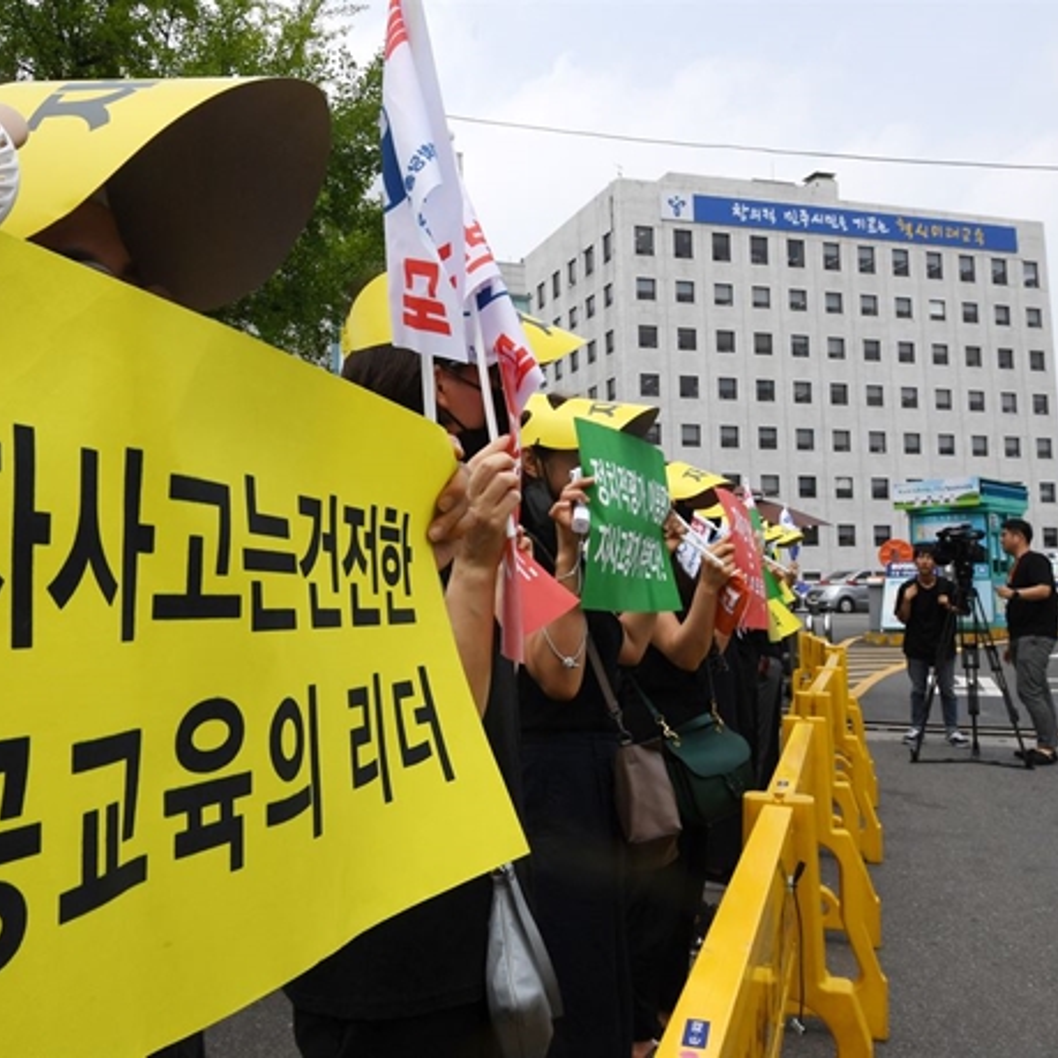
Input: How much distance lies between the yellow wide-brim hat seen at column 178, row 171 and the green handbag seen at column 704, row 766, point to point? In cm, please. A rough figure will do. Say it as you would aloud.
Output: one hundred twenty-seven centimetres
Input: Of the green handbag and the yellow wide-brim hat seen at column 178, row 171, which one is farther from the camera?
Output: the green handbag
